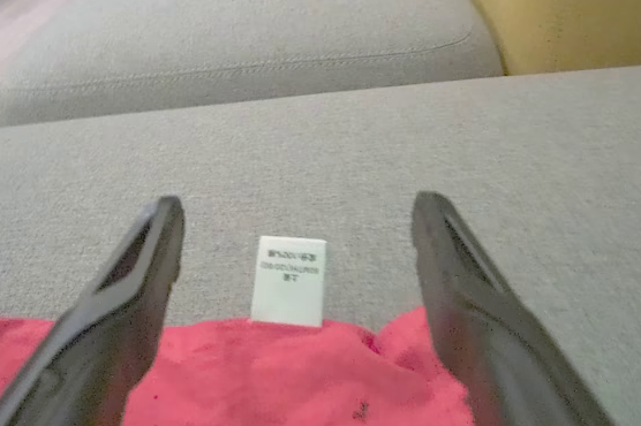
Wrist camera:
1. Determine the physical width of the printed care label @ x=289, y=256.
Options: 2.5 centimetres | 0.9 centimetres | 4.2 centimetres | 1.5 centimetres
2.5 centimetres
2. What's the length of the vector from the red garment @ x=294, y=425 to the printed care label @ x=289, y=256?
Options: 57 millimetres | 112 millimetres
57 millimetres
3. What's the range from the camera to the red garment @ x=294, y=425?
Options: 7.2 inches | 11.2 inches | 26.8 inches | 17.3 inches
7.2 inches
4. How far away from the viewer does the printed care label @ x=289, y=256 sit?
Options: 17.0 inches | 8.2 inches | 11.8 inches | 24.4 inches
8.2 inches
